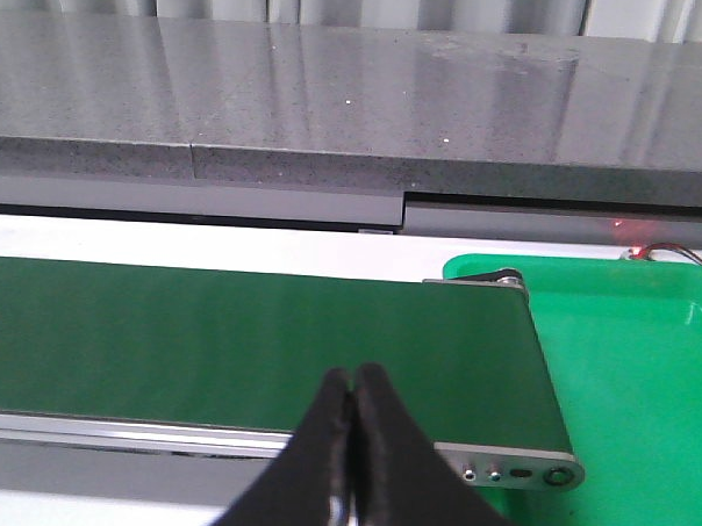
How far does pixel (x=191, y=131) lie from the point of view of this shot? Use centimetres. 61.8 centimetres
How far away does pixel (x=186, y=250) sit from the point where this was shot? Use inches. 23.4 inches
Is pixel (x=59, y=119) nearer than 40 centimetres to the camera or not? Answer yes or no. no
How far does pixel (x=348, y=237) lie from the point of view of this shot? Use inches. 24.5 inches
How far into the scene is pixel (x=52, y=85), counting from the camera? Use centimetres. 73.3 centimetres
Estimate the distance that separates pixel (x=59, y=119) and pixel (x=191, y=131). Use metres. 0.152 metres
